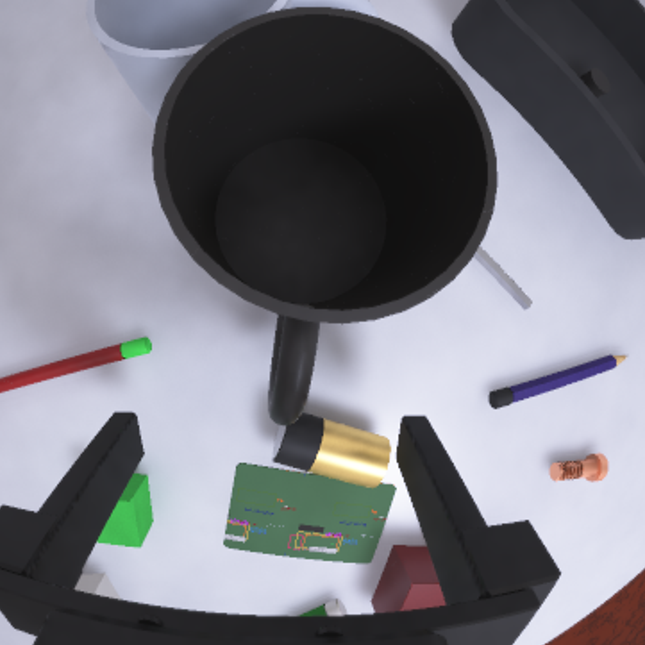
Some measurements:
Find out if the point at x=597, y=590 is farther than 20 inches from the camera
no
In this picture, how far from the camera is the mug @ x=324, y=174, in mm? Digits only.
178
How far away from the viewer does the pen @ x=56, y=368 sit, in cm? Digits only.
16.2
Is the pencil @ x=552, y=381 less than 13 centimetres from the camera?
no
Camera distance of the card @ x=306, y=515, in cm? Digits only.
19.1
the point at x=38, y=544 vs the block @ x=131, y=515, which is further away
block @ x=131, y=515
